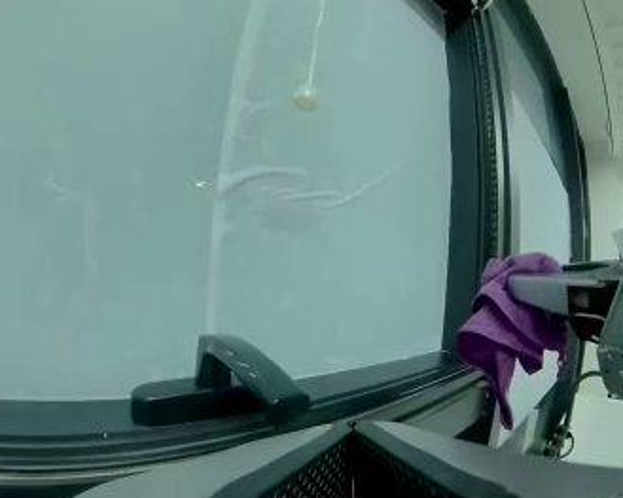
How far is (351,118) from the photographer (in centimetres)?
33.4

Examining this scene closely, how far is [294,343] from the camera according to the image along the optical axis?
0.28 meters

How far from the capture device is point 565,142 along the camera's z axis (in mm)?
1322

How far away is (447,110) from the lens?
0.47 metres

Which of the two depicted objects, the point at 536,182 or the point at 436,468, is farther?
the point at 536,182

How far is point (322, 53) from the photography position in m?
0.31

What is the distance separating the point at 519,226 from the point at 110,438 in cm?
60.7

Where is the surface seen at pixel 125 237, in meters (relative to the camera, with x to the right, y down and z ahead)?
(-0.142, -0.010, 0.201)

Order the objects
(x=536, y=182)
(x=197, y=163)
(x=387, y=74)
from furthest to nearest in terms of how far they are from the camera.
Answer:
(x=536, y=182), (x=387, y=74), (x=197, y=163)

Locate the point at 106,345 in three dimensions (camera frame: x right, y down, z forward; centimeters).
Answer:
(-15.7, 7.1, 18.8)

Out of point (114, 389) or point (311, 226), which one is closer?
point (114, 389)

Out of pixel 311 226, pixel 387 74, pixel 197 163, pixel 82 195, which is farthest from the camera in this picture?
pixel 387 74

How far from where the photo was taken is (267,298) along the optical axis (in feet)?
0.88

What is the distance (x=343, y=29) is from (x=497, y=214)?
1.163ft

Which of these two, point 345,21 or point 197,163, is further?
point 345,21

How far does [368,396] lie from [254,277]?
6.39 inches

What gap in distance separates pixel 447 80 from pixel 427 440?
607 mm

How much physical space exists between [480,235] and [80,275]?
0.50m

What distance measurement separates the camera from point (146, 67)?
0.681 ft

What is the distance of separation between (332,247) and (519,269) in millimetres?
198

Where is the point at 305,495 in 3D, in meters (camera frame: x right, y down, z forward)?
(-0.003, 0.075, 0.070)

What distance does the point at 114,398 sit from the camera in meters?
0.19

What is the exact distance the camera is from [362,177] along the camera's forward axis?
34.1 cm
